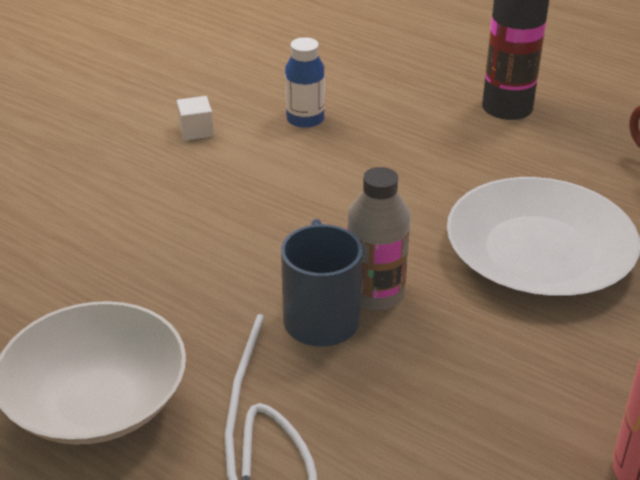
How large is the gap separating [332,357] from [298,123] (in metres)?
0.371

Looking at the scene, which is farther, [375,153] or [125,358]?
[375,153]

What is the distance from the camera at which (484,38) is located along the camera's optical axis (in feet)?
4.413

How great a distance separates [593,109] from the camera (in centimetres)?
120.8

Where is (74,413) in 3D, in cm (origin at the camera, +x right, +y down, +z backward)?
(-19.9, 14.1, -83.5)

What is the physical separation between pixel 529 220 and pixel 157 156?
40.8 cm

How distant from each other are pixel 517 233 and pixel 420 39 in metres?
0.418

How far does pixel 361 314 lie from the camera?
0.933 metres

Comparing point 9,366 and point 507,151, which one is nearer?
point 9,366

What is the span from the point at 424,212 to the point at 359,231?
18.0 cm

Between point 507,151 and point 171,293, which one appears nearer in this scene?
point 171,293

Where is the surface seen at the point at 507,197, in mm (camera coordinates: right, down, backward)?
(191, -43, -1047)

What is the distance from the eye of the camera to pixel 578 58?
130.3 centimetres

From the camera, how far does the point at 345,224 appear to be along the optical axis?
3.400 feet

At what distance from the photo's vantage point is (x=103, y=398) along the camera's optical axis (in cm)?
84.8

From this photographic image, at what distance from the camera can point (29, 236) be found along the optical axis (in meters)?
1.022

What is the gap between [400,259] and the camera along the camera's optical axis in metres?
0.910
